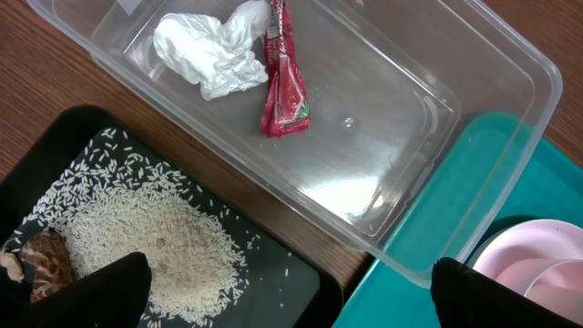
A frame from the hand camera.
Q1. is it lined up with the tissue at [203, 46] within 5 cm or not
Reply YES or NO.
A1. NO

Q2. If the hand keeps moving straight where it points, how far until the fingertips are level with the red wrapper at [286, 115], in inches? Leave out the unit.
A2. 7.0

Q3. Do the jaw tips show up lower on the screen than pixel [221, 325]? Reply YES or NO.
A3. NO

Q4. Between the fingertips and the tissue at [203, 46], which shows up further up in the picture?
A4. the tissue at [203, 46]

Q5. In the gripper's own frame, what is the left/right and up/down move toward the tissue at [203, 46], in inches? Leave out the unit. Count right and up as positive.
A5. -2.6, 2.1

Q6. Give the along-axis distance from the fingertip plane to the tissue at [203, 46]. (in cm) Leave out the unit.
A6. 16.5

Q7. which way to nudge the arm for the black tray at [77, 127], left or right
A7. left

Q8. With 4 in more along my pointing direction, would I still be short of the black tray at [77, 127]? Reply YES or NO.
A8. YES

